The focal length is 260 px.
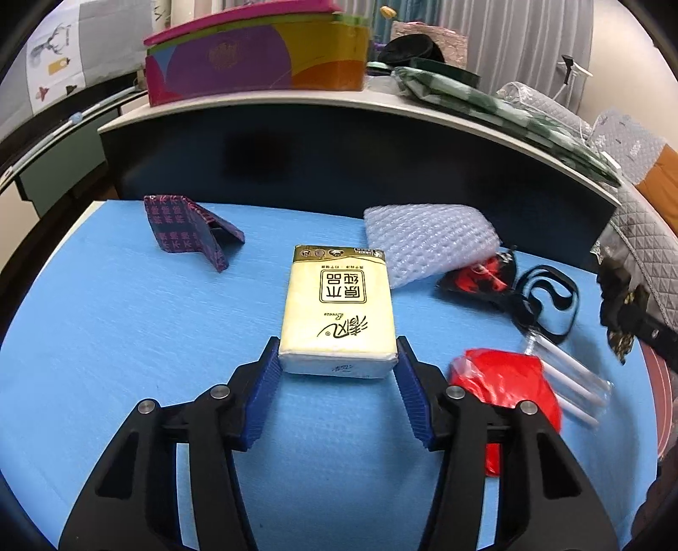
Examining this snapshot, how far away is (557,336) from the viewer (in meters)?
0.139

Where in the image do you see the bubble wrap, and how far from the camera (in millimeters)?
[428, 241], 157 millimeters

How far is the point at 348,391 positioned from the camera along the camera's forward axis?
12.5 cm

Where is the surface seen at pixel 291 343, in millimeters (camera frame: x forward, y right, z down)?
(109, -21, 29)

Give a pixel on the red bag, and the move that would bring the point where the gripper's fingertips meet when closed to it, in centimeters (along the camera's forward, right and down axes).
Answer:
(504, 381), offset (-2.7, 8.2, 1.8)

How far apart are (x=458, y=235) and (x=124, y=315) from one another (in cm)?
23.4

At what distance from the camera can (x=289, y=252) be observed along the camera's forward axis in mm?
188

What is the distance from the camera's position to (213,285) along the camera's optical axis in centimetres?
16.2

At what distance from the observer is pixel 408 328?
0.504ft

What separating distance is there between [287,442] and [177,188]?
24.8 centimetres

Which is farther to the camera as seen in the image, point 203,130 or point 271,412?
point 203,130

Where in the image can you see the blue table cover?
[106,339]

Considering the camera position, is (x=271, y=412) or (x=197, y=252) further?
(x=197, y=252)

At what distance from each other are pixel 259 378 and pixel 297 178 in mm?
165

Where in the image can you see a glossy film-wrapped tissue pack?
(339,313)

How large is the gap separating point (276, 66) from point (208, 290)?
0.611 feet

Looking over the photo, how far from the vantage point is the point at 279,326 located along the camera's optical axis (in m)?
0.148

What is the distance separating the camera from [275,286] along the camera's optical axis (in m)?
0.167

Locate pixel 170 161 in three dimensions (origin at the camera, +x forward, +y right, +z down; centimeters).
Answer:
(19.7, -16.4, -11.2)

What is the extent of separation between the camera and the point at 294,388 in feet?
0.406

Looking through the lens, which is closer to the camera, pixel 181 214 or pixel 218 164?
pixel 181 214
